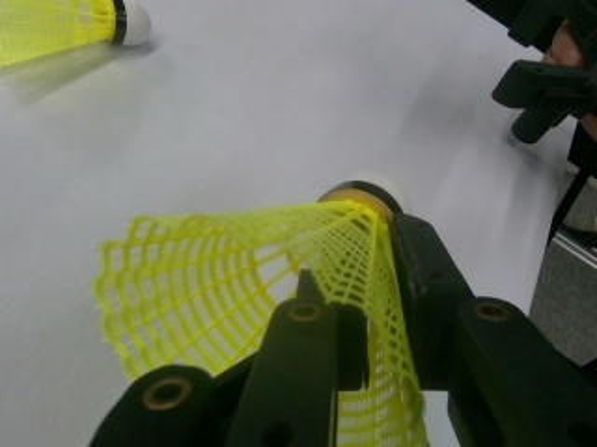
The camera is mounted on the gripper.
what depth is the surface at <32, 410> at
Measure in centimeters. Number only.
15.9
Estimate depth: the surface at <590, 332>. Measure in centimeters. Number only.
108.8
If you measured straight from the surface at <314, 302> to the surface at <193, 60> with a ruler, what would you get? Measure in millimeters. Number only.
242
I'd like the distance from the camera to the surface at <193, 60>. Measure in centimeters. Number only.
27.1
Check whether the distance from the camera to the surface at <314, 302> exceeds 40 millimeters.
Yes.
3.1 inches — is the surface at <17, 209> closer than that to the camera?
No.
